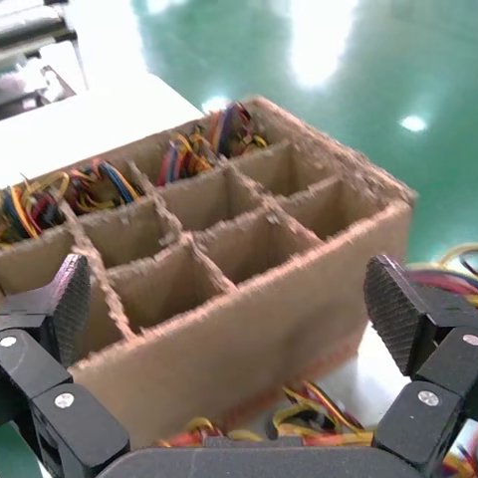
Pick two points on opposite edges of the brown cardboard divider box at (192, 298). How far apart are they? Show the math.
True size: about 33.3 cm
Edge pixels: (135, 141), (238, 422)
Size in pixels = sqrt((238 - 135)^2 + (422 - 141)^2) = 299 px
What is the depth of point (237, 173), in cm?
49.0
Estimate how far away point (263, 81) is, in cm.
242.7
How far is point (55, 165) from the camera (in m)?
0.976
